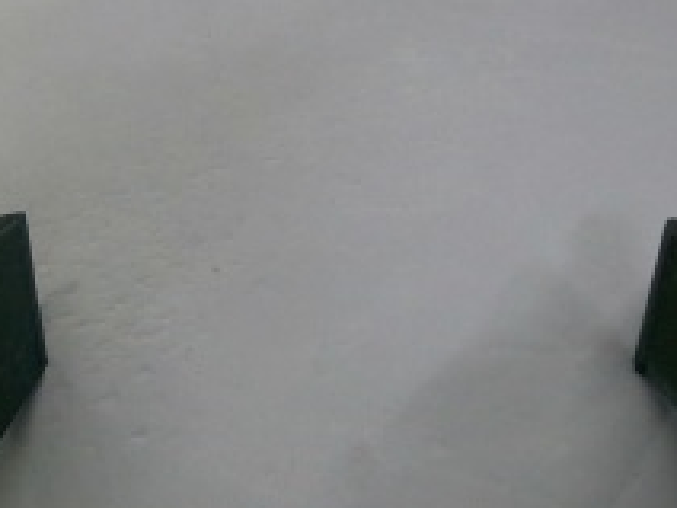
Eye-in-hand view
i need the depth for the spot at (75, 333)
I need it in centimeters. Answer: Roughly 10.0 centimeters from the viewpoint.
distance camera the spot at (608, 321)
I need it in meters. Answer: I'd say 0.109 meters.
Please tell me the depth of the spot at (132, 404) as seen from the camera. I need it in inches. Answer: Estimated at 3.8 inches.
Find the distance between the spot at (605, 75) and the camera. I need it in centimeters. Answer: Its depth is about 13.2 centimeters.
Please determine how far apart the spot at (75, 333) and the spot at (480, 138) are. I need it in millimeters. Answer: Around 74 millimeters.
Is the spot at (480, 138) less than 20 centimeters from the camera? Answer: Yep
